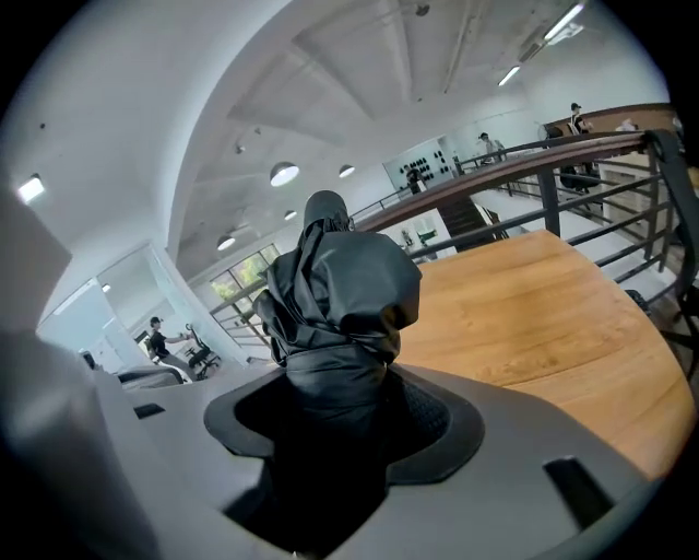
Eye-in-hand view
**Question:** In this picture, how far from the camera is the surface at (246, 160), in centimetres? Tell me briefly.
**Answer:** The surface at (246, 160) appears at a camera distance of 307.6 cm.

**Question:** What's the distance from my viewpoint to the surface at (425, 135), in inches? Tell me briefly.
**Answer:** The surface at (425, 135) is at a depth of 178.1 in.

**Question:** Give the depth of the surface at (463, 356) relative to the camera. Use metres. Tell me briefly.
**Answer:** From where the picture was taken, the surface at (463, 356) is about 0.257 m away.

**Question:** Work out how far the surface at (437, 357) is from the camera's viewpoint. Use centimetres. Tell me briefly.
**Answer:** The surface at (437, 357) is at a depth of 28.8 cm.

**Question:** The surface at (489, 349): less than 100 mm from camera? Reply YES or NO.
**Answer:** NO

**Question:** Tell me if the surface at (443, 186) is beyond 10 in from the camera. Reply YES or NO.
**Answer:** YES

